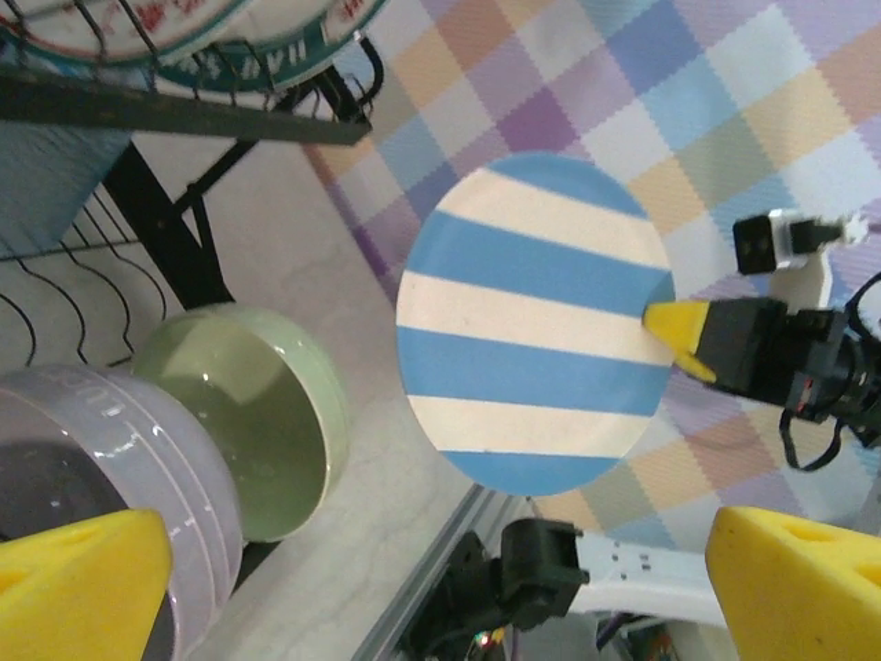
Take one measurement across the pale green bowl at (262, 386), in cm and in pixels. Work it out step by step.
Real size ≈ 13.7 cm
Edge pixels: (194, 309), (323, 501)
Size in pixels = √((323 - 194)² + (501 - 309)²) = 231 px
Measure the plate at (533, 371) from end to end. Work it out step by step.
Real size ≈ 19.8 cm
Edge pixels: (535, 153), (535, 495)
Size in pixels = 495 - 153 = 342 px
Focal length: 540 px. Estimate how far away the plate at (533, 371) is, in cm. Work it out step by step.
Distance from the camera = focal length · real size / size in pixels = 540 · 19.8 / 342 = 31.3 cm
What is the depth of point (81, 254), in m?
0.39
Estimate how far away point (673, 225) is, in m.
0.72
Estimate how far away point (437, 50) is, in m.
0.80
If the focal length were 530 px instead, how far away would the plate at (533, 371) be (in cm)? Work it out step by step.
Distance from the camera = focal length · real size / size in pixels = 530 · 19.8 / 342 = 30.7 cm
